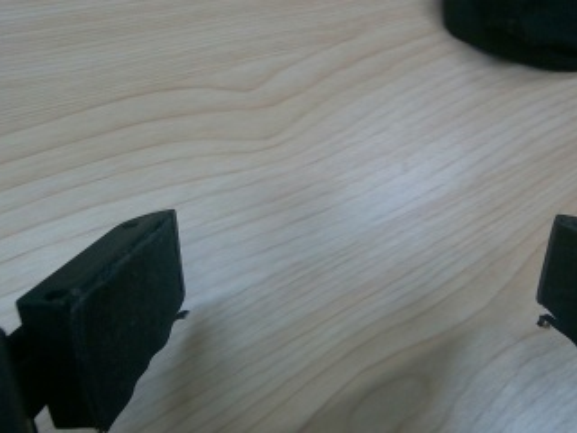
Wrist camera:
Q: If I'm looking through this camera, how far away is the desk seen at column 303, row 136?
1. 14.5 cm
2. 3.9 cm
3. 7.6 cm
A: 1
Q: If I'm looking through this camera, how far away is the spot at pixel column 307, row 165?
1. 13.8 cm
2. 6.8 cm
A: 1
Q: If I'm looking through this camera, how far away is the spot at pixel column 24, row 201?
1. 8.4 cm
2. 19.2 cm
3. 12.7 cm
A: 3
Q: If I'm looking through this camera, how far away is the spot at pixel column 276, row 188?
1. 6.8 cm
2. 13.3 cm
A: 2
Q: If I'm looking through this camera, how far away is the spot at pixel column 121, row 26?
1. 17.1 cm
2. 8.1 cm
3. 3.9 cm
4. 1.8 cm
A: 1
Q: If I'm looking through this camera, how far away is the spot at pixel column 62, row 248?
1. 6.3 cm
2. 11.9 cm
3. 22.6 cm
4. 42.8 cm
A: 2
